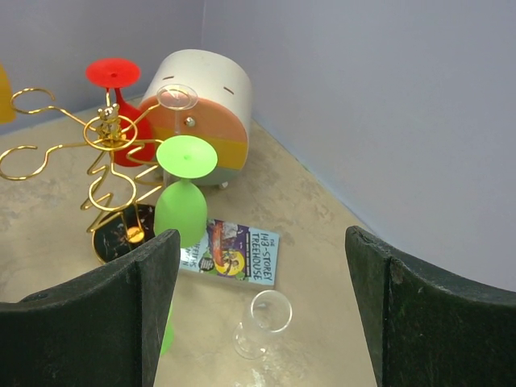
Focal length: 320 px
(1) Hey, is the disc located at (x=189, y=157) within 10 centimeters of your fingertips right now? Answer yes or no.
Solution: no
